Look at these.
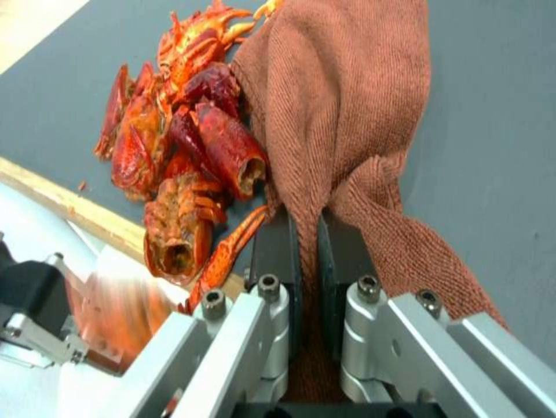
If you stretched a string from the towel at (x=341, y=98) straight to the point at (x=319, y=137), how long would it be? It comes to 0.8 inches.
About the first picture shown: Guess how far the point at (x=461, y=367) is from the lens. About 2.4 inches from the camera.
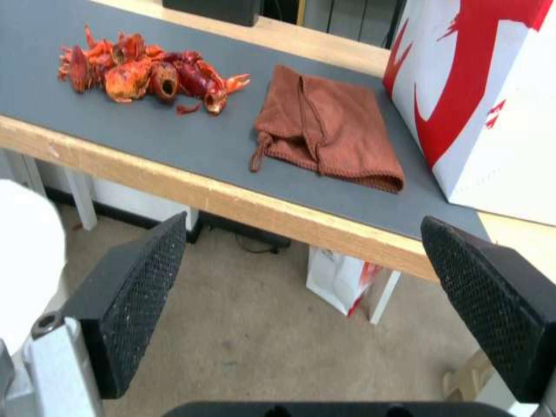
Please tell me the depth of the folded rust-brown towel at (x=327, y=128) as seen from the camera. Looks like 12.8 inches.
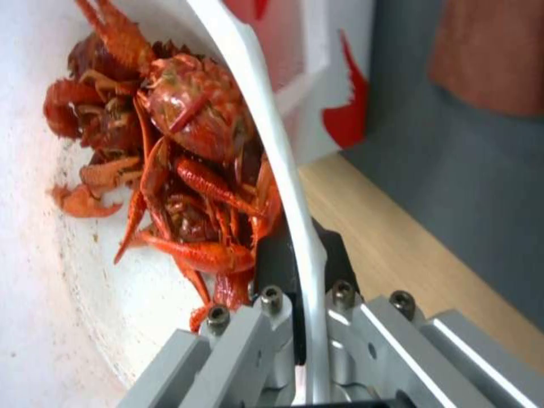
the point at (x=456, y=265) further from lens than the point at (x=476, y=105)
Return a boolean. true
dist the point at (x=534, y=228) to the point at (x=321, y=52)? I get 10.9 inches.
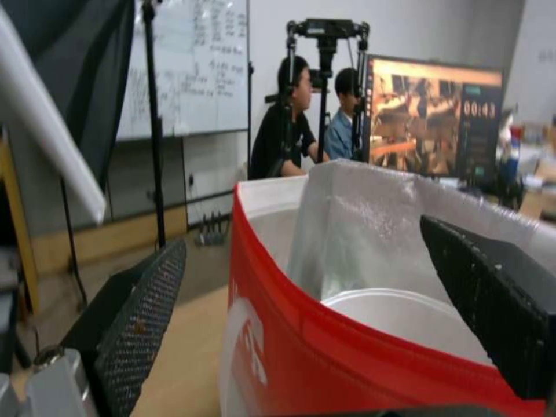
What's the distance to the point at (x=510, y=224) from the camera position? Somewhere near 11.4 inches.
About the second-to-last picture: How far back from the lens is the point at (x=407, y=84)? 14.4 inches from the camera.
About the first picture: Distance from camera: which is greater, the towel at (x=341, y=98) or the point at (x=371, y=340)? I'd go with the towel at (x=341, y=98).
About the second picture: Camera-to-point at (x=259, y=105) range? Close to 15.1 inches.
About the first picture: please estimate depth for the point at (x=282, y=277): 3.6 inches, roughly.
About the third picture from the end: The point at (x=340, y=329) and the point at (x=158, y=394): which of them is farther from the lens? The farther one is the point at (x=340, y=329).
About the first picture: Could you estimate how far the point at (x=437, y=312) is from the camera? Its depth is about 3.3 inches.
